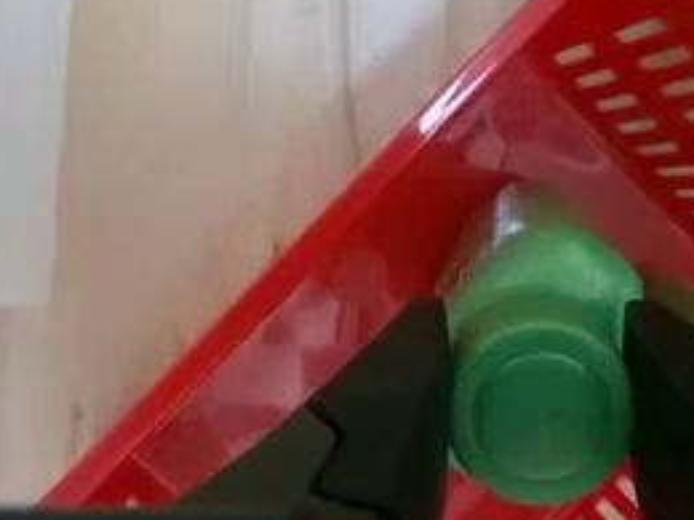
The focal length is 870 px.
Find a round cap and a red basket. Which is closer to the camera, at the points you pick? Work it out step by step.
Round cap: pixel (540, 380), depth ≈ 9.5 cm
Red basket: pixel (623, 102), depth ≈ 18.3 cm
Comparison: 9.5 < 18.3
Closer to the camera: round cap
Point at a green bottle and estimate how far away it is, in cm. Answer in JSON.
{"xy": [545, 286], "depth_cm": 10.3}
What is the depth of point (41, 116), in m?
0.171
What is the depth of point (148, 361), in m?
0.179
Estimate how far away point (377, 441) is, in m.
0.068
